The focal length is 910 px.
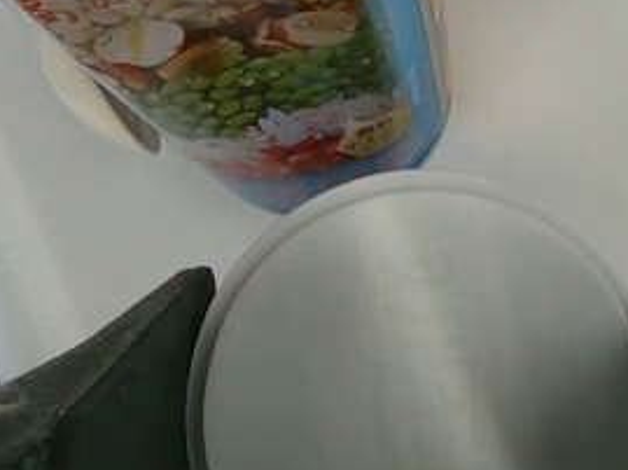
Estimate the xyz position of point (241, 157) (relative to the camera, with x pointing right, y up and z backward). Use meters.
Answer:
(-0.014, 0.015, -0.179)

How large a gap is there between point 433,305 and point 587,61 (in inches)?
4.78

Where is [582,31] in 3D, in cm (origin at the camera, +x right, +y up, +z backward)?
(6.5, 4.9, -21.2)

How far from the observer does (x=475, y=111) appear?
0.21 m

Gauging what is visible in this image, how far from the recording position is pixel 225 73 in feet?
0.49

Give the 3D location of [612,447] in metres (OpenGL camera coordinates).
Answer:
(0.037, -0.026, -0.110)

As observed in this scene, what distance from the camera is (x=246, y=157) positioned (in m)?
0.18

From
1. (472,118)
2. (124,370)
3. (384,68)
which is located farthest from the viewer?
(472,118)

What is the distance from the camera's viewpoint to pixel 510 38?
0.710ft

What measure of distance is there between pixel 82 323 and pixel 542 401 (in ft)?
0.44

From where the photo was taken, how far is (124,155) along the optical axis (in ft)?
0.75

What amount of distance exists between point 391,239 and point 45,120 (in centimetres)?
14.6

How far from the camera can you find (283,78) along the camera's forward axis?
0.507 ft

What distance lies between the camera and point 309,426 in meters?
0.11

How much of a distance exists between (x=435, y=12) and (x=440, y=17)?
1.2 cm

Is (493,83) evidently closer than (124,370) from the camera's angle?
No

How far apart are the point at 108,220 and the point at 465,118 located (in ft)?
0.29

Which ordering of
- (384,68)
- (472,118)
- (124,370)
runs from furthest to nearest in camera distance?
1. (472,118)
2. (384,68)
3. (124,370)

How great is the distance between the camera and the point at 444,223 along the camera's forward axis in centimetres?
11.3

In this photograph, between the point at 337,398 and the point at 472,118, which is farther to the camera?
the point at 472,118

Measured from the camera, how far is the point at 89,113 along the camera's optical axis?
0.646 ft

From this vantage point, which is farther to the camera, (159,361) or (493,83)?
(493,83)

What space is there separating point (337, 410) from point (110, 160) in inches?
5.26
